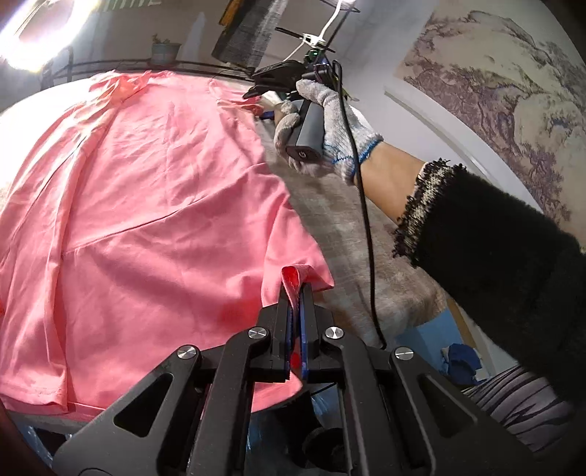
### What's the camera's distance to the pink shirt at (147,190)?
Roughly 6 in from the viewpoint.

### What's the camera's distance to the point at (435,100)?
Roughly 32 in from the viewpoint.

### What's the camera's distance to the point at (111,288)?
Roughly 4 in from the viewpoint.

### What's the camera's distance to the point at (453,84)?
Roughly 28 in from the viewpoint.

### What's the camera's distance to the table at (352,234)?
Roughly 10 in from the viewpoint.

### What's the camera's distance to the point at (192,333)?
Roughly 4 in from the viewpoint.

